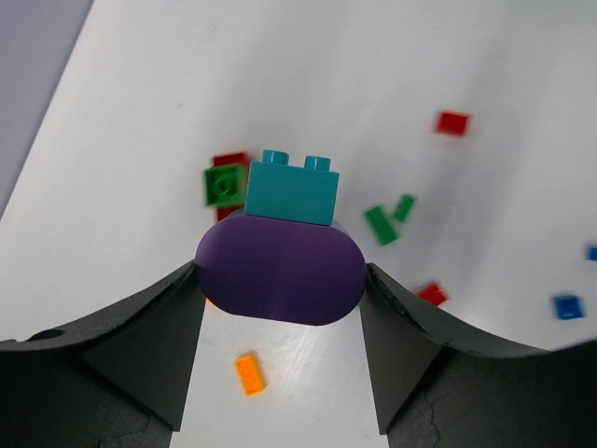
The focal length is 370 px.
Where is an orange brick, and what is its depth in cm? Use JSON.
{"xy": [247, 366], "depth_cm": 32.1}
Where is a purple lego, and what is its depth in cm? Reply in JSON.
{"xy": [266, 268], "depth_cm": 13.2}
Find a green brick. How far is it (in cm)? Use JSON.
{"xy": [378, 221], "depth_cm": 31.2}
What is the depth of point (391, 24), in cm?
32.8
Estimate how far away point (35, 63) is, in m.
0.36
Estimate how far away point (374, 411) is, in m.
0.30
